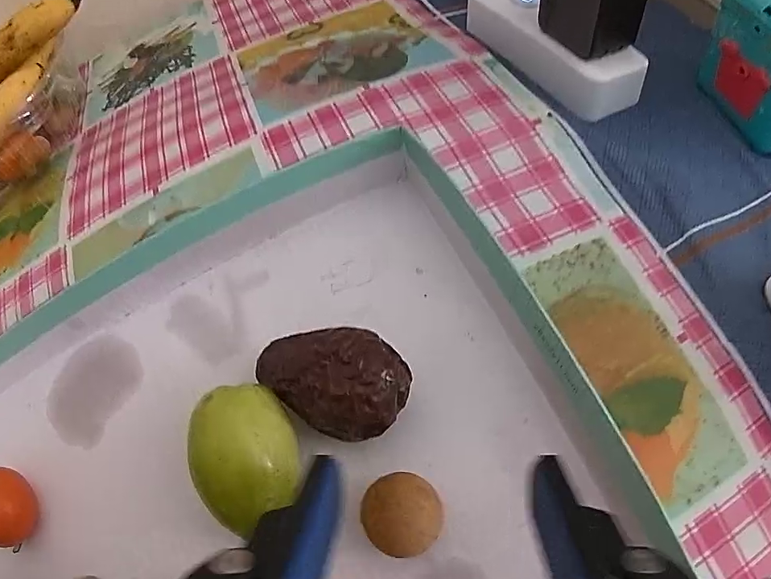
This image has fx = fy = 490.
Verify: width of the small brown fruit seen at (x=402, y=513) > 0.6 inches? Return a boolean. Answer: True
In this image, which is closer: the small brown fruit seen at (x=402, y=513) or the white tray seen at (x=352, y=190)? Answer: The small brown fruit.
